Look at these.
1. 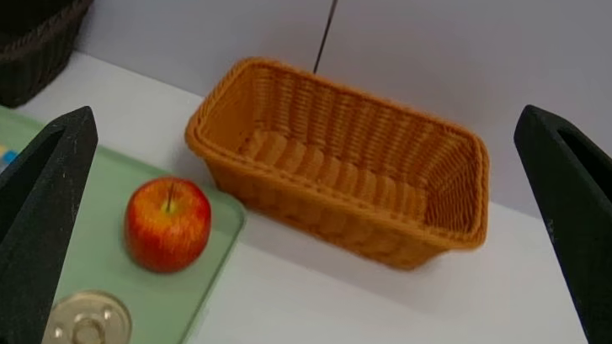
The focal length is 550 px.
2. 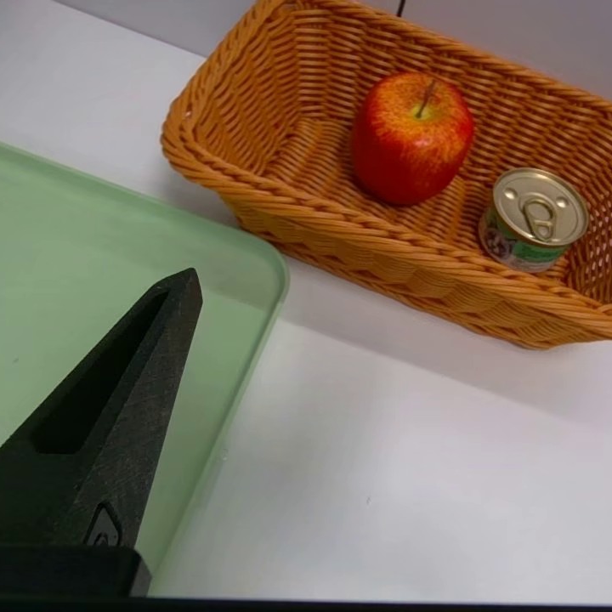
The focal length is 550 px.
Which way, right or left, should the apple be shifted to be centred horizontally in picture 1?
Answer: Right.
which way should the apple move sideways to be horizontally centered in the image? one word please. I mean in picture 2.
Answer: Left.
